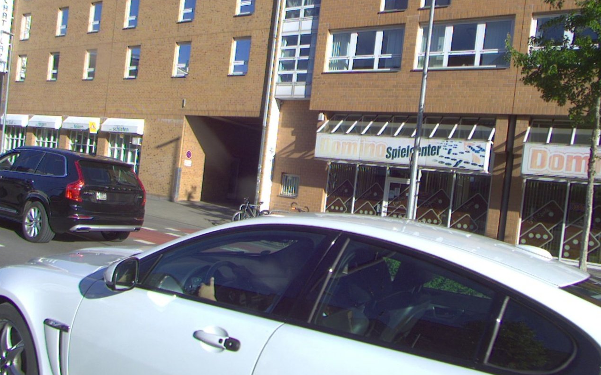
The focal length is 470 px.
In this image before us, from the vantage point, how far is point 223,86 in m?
22.4

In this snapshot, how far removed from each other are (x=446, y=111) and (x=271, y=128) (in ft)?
25.7

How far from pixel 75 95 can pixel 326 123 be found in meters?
17.6

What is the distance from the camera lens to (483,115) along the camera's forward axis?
16386 millimetres

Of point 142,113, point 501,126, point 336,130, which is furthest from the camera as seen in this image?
point 142,113

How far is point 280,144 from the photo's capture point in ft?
69.8

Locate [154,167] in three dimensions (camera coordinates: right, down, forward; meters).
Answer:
(-7.67, -1.00, 24.66)

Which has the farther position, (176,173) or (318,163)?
(176,173)

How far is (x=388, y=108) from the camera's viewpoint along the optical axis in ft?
58.7

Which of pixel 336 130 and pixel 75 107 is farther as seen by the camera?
pixel 75 107

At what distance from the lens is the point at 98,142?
89.4ft

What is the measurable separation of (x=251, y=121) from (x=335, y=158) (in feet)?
21.5

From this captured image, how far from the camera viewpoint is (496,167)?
53.6 feet

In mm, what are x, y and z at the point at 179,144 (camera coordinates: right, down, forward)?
(-6149, -2109, 23784)

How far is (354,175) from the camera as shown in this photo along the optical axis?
19.6 metres

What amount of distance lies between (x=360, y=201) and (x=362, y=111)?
3582 mm

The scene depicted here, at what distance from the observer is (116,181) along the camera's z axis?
32.8ft

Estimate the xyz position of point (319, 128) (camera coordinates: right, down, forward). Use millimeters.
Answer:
(804, -2378, 19670)

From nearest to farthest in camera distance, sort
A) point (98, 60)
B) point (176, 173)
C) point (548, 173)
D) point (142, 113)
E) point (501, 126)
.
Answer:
point (548, 173)
point (501, 126)
point (176, 173)
point (142, 113)
point (98, 60)

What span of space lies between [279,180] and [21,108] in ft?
70.5

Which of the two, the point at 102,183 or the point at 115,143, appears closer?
the point at 102,183

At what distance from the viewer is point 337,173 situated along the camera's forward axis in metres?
20.2

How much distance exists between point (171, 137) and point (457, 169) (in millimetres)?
14689
